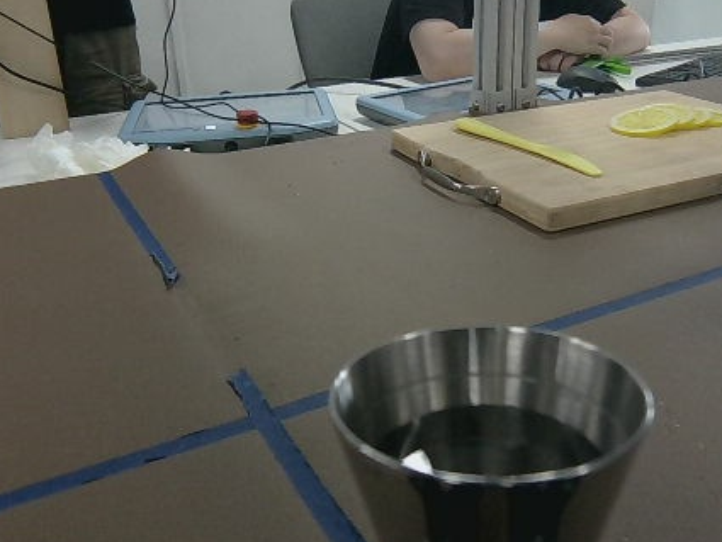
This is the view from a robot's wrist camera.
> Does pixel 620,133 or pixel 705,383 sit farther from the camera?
pixel 620,133
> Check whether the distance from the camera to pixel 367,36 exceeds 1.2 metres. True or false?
true
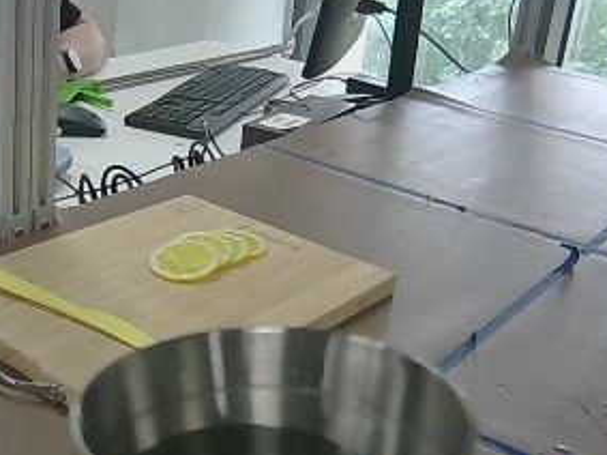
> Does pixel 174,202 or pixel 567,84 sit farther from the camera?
pixel 567,84
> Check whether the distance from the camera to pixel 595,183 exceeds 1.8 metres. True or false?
false
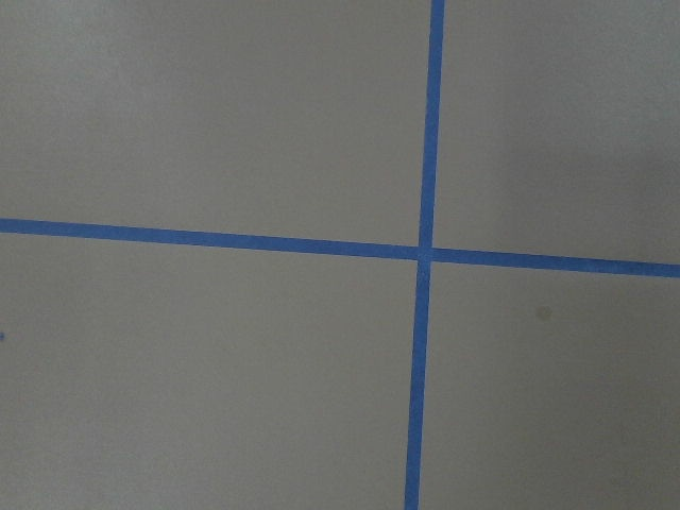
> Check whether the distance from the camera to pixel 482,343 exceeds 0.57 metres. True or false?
false
